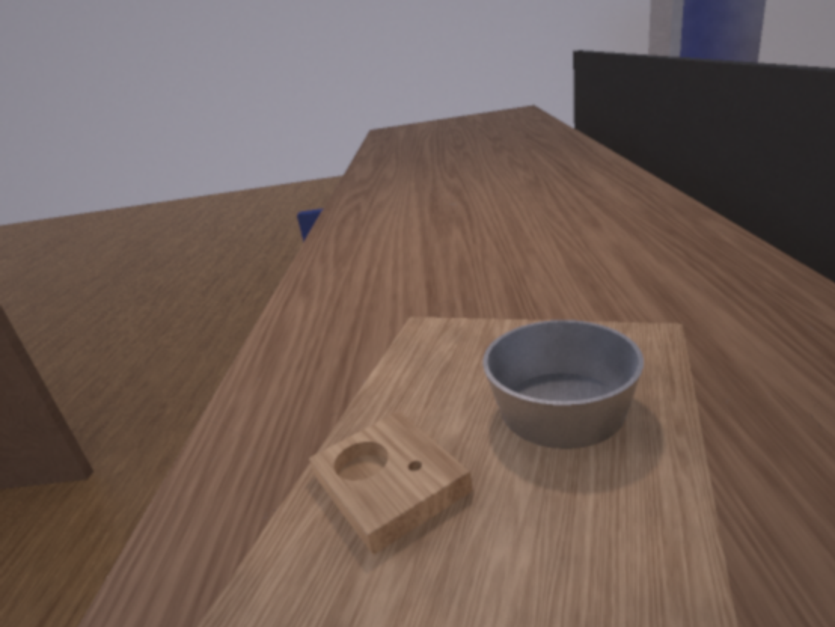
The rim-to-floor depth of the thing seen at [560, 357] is 3.9 centimetres.
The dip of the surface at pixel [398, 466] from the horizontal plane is 0 deg.
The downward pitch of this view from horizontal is 27 deg.
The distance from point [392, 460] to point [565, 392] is 13.6 centimetres.
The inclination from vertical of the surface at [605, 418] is 13 deg.
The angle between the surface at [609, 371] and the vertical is 13 deg.
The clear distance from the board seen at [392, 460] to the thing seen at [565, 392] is 4.7 centimetres.
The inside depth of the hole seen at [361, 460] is 1.1 centimetres.
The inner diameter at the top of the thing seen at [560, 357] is 9.5 centimetres.
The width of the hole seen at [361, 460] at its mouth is 3.4 centimetres.
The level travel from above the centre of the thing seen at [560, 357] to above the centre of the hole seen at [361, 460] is 14.1 centimetres.
